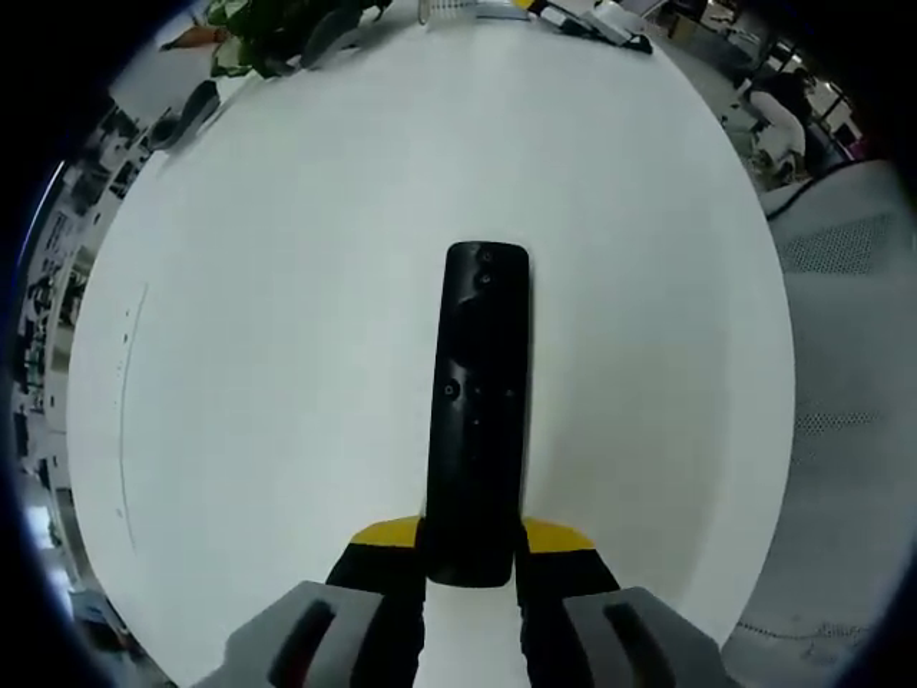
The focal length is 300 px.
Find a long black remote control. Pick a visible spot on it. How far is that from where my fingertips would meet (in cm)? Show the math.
Where the fingertips would meet: pixel (466, 481), depth ≈ 12.4 cm
Long black remote control: pixel (473, 523), depth ≈ 10.3 cm
Forward = object depth - fingertip depth = 10.3 - 12.4 = -2.1 cm
Right of the fingertips ≈ 0.3 cm
Down from the fingertips ≈ 0.9 cm
Distance = sqrt(forward^2 + right^2 + down^2) = sqrt((-2.1)^2 + 0.3^2 + 0.9^2) = 2.3 cm
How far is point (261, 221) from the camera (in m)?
0.155
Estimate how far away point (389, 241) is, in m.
0.147
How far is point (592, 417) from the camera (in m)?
0.130
